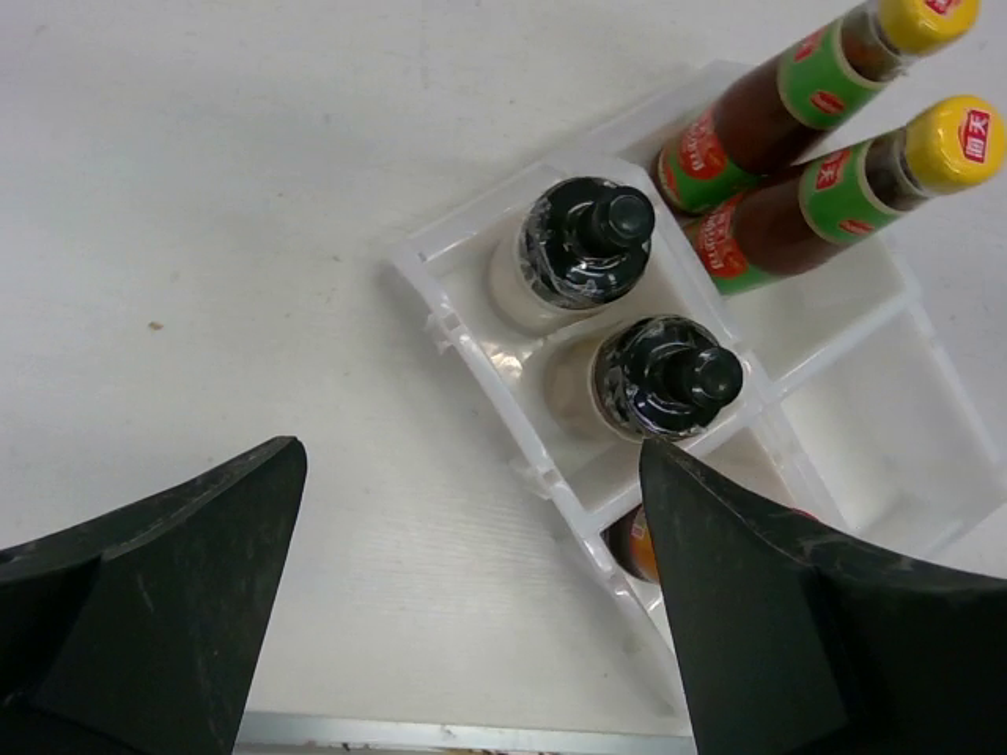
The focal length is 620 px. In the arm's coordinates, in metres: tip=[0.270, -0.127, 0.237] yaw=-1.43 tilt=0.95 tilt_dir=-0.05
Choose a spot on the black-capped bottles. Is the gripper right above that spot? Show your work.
Black-capped bottles: pixel (669, 378)
Spot straight below the gripper: (390, 428)
Error right in the image ≈ 0.105 m
Error up in the image ≈ 0.023 m
Image right, in the arm's axes = (cos(yaw), sin(yaw)) = (cos(-1.43), sin(-1.43)) = (0.140, -0.990)
Image up, in the arm's axes = (-sin(yaw), cos(yaw)) = (0.990, 0.140)
Move = error right * image right + error up * image up = 0.105 * (0.140, -0.990) + 0.023 * (0.990, 0.140) = (0.037, -0.101) m
Goal = tip + move = (0.270, -0.127) + (0.037, -0.101) = (0.307, -0.228) m
Length of the move = sqrt(0.037^2 + (-0.101)^2) = 0.108 m
Lined up (within 0.02 m)? 0.108 >= 0.02, so no
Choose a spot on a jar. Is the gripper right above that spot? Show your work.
Jar: pixel (634, 545)
Spot straight below the gripper: (390, 428)
Error right in the image ≈ 0.126 m
Error up in the image ≈ -0.062 m
Image right, in the arm's axes = (cos(yaw), sin(yaw)) = (cos(-1.43), sin(-1.43)) = (0.140, -0.990)
Image up, in the arm's axes = (-sin(yaw), cos(yaw)) = (0.990, 0.140)
Move = error right * image right + error up * image up = 0.126 * (0.140, -0.990) + (-0.062) * (0.990, 0.140) = (-0.044, -0.133) m
Goal = tip + move = (0.270, -0.127) + (-0.044, -0.133) = (0.226, -0.260) m
Length of the move = sqrt((-0.044)^2 + (-0.133)^2) = 0.140 m
Lined up (within 0.02 m)? 0.140 >= 0.02, so no
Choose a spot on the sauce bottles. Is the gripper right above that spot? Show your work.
Sauce bottles: pixel (787, 110)
Spot straight below the gripper: (390, 428)
Error right in the image ≈ 0.165 m
Error up in the image ≈ 0.146 m
Image right, in the arm's axes = (cos(yaw), sin(yaw)) = (cos(-1.43), sin(-1.43)) = (0.140, -0.990)
Image up, in the arm's axes = (-sin(yaw), cos(yaw)) = (0.990, 0.140)
Move = error right * image right + error up * image up = 0.165 * (0.140, -0.990) + 0.146 * (0.990, 0.140) = (0.168, -0.143) m
Goal = tip + move = (0.270, -0.127) + (0.168, -0.143) = (0.438, -0.270) m
Length of the move = sqrt(0.168^2 + (-0.143)^2) = 0.221 m
Lined up (within 0.02 m)? 0.221 >= 0.02, so no
